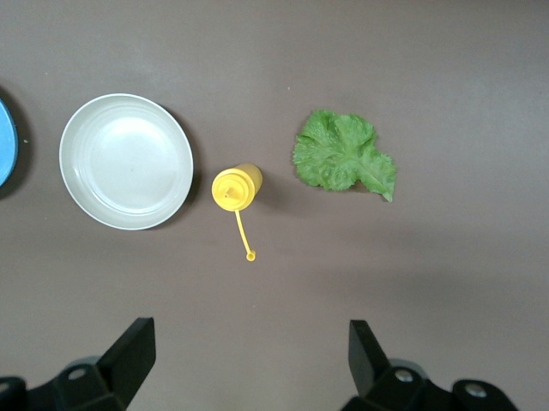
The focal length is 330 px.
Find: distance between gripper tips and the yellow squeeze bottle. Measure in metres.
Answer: roughly 0.208 m
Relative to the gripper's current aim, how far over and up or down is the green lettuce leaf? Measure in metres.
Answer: Adjust 0.101 m right and 0.098 m up.
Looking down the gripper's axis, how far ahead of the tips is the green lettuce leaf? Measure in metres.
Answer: The green lettuce leaf is 0.328 m ahead.
